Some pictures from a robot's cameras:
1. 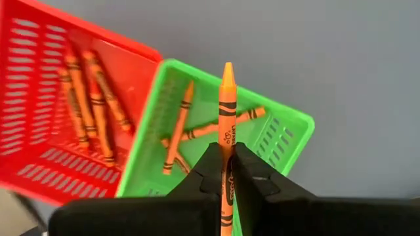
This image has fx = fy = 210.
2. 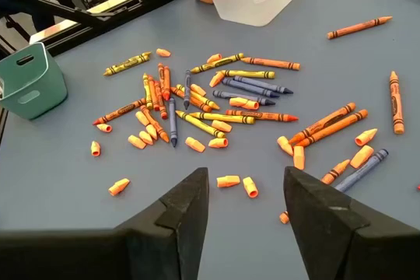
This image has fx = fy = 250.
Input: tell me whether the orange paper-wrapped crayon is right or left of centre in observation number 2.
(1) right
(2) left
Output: 1
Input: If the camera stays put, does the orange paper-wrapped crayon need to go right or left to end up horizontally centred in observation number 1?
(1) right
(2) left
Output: 1
